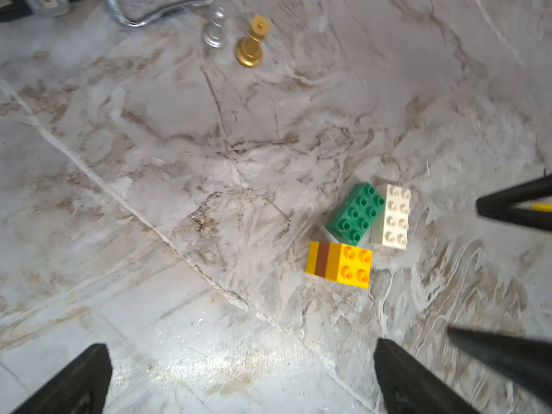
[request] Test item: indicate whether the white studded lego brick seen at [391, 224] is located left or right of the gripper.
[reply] Right.
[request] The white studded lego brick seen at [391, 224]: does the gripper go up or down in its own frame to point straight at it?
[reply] Down.
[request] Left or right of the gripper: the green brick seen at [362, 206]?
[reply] Right.
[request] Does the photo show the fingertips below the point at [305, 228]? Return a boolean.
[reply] True.
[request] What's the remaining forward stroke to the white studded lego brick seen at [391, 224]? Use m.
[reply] 0.189 m.
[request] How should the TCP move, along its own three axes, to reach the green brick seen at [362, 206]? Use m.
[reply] 0.127 m to the right, 0.043 m down and 0.189 m forward.
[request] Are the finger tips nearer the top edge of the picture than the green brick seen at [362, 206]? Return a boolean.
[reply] False.
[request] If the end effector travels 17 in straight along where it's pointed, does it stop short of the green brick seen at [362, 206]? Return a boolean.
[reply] False
